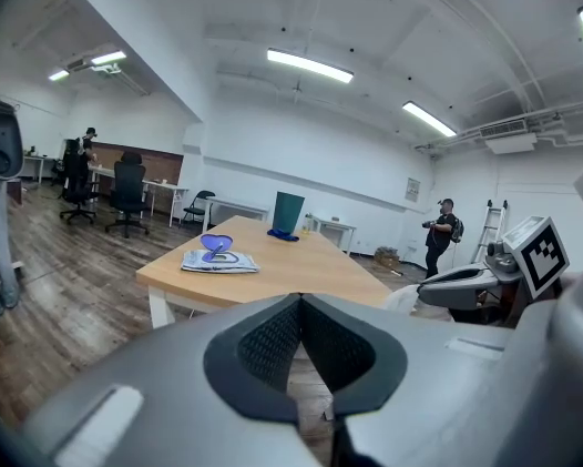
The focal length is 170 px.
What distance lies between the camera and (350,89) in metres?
2.373

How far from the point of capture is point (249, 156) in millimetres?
3149

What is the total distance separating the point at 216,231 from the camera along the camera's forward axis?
84.6cm

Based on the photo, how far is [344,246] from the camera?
3761mm

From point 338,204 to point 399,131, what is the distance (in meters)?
2.309

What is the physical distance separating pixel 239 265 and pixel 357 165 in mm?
3673

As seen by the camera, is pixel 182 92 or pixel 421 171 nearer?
pixel 182 92

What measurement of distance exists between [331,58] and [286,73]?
0.967 meters

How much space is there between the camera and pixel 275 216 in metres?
1.231

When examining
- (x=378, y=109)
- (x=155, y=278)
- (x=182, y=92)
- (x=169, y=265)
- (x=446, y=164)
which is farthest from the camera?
(x=446, y=164)

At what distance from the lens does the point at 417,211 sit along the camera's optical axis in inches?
149.68

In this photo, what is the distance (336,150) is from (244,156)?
1977mm

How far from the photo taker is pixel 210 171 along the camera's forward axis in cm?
320.8

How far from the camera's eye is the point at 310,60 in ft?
4.778

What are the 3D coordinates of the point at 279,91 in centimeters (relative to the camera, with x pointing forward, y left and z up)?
(268.3, 27.2, 287.2)

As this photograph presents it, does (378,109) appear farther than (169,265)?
Yes

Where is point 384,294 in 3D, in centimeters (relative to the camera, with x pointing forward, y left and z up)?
(54.8, -33.0, -22.9)

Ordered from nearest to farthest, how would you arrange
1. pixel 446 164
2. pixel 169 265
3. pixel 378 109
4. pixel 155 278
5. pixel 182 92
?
pixel 155 278, pixel 169 265, pixel 182 92, pixel 378 109, pixel 446 164

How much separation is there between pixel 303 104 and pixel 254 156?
5.211ft

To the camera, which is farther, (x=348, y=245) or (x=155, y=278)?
(x=348, y=245)

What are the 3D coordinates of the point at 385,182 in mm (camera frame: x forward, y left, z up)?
(3514, -2242, 1182)

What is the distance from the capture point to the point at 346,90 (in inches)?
95.85

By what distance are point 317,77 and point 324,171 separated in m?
1.899
